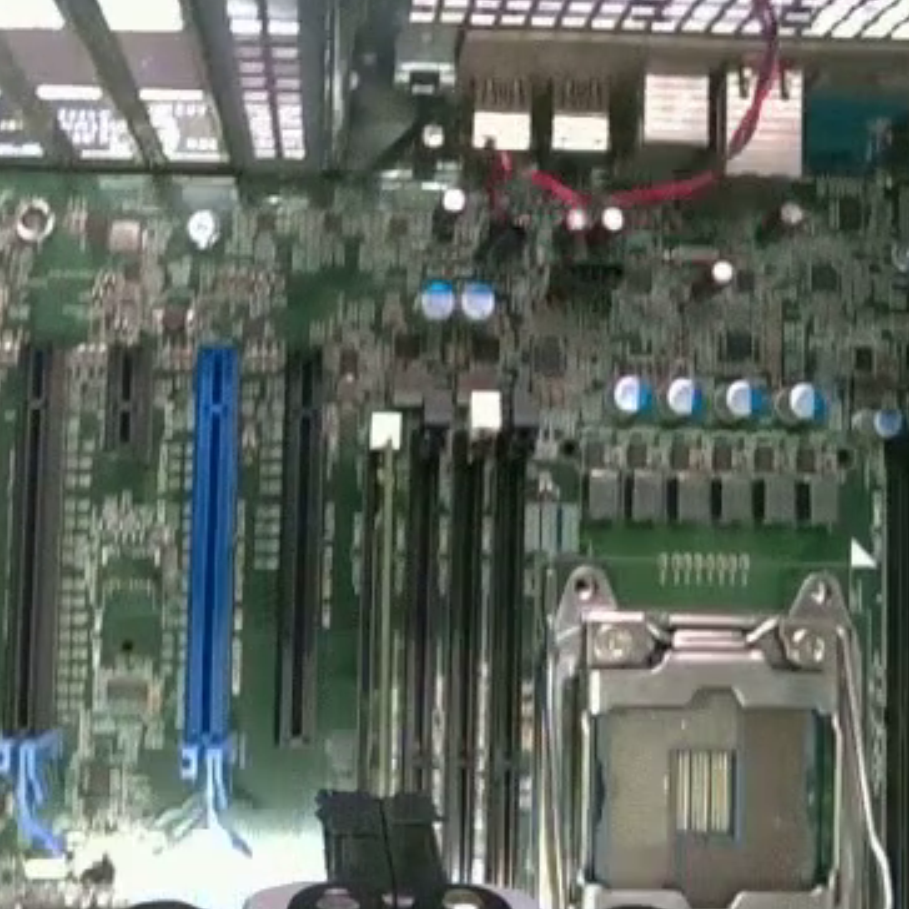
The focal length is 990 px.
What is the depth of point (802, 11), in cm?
19.0
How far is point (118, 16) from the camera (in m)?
0.163
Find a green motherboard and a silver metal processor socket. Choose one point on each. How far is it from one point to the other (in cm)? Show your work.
Green motherboard: at (133, 598), depth ≈ 23.0 cm
Silver metal processor socket: at (700, 775), depth ≈ 22.7 cm
Difference in the image plane ≈ 13.8 cm
Depth difference = 23.0 - 22.7 = 0.3 cm
Total distance = sqrt(difference in the image plane^2 + depth difference^2) = sqrt(13.8^2 + 0.3^2) = 13.8 cm
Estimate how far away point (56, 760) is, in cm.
22.7
